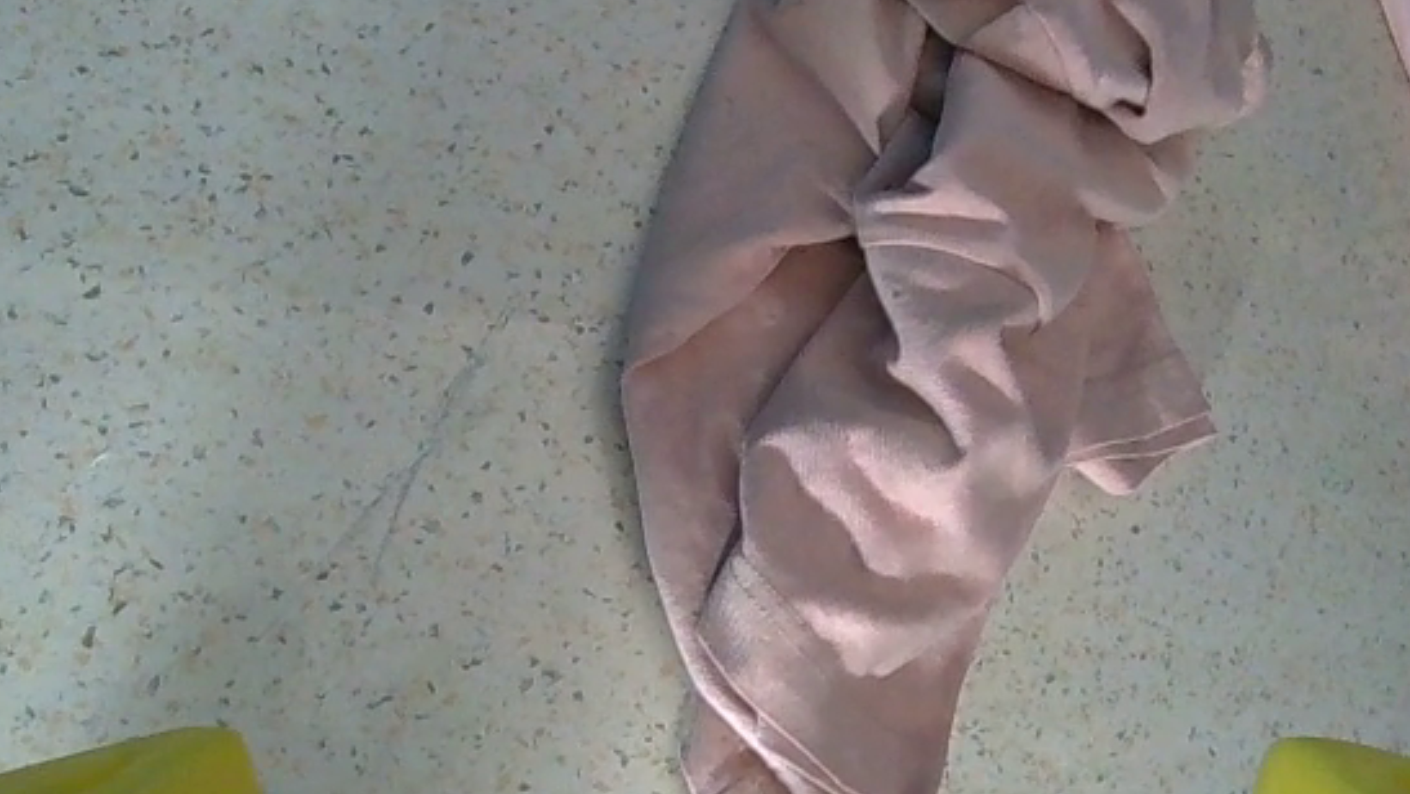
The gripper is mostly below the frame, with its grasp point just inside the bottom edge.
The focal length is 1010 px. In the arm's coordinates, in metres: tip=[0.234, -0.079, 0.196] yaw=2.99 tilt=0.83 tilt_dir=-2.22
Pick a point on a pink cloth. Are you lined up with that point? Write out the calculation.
Pink cloth: at (895, 320)
Where the gripper would land if lowered straight down: (417, 700)
Gap right in the image ≈ 0.115 m
Gap up in the image ≈ 0.104 m
Image right, in the arm's axes = (cos(yaw), sin(yaw)) = (cos(2.99), sin(2.99)) = (-0.989, 0.151)
Image up, in the arm's axes = (-sin(yaw), cos(yaw)) = (-0.151, -0.989)
Move = gap right × image right + gap up × image up = 0.115 × (-0.989, 0.151) + 0.104 × (-0.151, -0.989) = (-0.129, -0.085) m
New position = tip + move = (0.234, -0.079) + (-0.129, -0.085) = (0.105, -0.164) m
Distance to move = √((-0.129)² + (-0.085)²) = 0.154 m
Lined up (within 0.02 m)? 0.154 ≥ 0.02, so no
